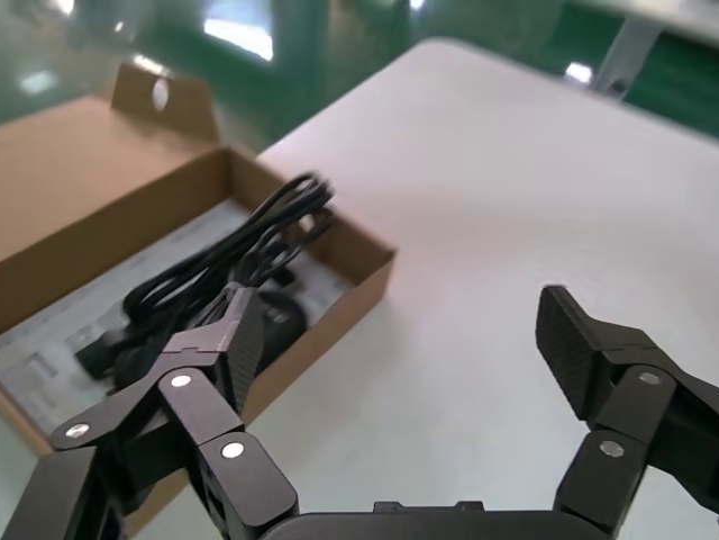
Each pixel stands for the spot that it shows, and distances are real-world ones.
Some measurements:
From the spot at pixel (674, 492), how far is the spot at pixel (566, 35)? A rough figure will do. That's roughly 3006 millimetres.
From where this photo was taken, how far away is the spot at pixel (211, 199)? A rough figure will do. Depth: 425 millimetres.
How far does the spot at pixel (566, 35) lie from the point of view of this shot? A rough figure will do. Roughly 2742 millimetres.
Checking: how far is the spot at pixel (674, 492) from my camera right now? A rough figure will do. Looks like 302 millimetres.
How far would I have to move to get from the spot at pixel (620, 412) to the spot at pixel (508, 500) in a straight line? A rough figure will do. ~228 millimetres
